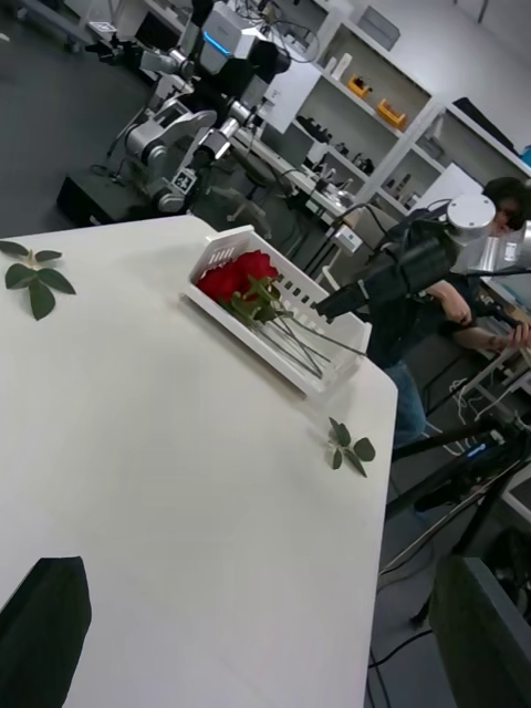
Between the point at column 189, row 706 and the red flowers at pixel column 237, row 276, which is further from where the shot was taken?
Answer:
the red flowers at pixel column 237, row 276
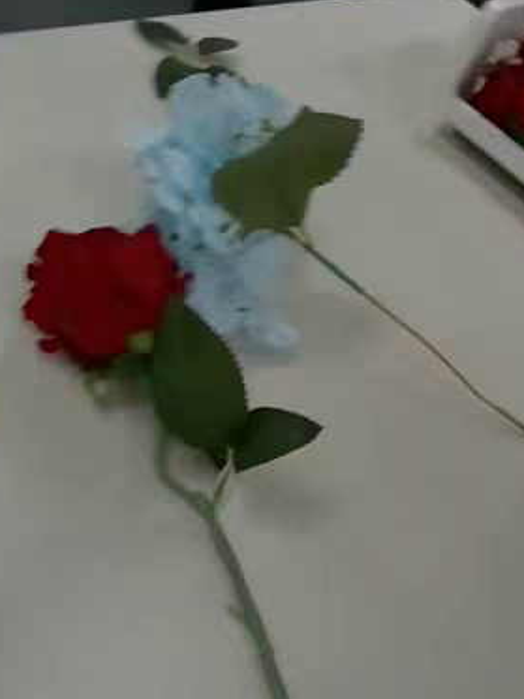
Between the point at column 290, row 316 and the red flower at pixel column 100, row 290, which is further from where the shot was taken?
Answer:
the point at column 290, row 316
